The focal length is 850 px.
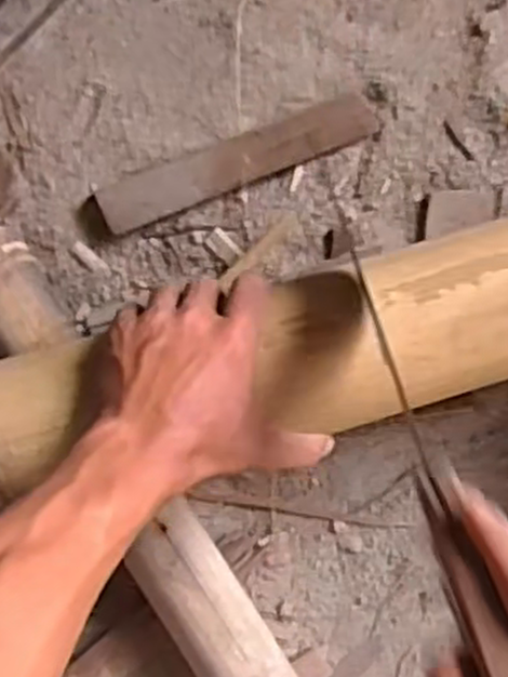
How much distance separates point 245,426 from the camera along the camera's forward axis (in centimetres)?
47.6

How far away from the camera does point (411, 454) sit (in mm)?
637

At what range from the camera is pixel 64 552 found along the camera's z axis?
352mm

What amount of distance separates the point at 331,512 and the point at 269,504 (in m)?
0.048

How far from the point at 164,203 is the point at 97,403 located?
22.9cm

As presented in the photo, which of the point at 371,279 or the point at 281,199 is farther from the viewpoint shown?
the point at 281,199

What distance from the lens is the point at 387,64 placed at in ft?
2.226

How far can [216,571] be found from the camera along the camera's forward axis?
0.585m

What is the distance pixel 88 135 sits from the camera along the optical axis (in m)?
0.670

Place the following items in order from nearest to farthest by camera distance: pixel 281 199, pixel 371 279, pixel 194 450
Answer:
pixel 194 450 → pixel 371 279 → pixel 281 199

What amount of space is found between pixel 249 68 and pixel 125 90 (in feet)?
0.295

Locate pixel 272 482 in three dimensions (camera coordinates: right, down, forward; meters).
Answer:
(0.015, 0.112, 0.647)

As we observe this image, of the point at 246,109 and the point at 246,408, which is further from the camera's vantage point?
the point at 246,109

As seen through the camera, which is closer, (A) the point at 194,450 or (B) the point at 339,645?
(A) the point at 194,450

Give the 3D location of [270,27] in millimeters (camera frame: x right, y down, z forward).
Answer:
(16, -216, 668)

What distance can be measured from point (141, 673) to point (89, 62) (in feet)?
1.467

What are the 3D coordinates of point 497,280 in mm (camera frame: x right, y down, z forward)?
(139, -31, 485)

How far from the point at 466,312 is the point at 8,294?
0.309 m

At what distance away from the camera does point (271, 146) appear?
25.99 inches

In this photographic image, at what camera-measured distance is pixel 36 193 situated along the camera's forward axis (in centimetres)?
66.7

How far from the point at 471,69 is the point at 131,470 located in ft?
1.435

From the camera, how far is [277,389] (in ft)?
1.599

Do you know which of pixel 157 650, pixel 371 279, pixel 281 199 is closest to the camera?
pixel 371 279
